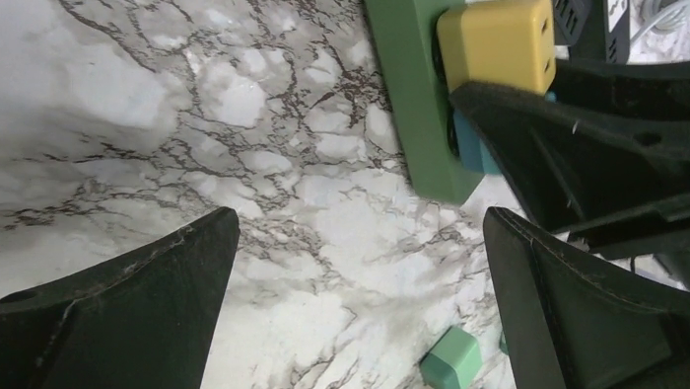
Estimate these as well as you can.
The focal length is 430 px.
- If a ripple spread out evenly in all directions from the camera, which object would it pass second, the yellow plug at 497,32 or the green plug at 450,365?
= the green plug
- Which half of the photo would you search to find the yellow plug at 497,32, left or right?
= right
- With one ping from a sonar on the camera, would it pick up the echo off the green plug at 450,365 after the one off the yellow plug at 497,32?
= yes
- Which side of the image, right or left, is farther from the yellow plug at 497,32?
= left
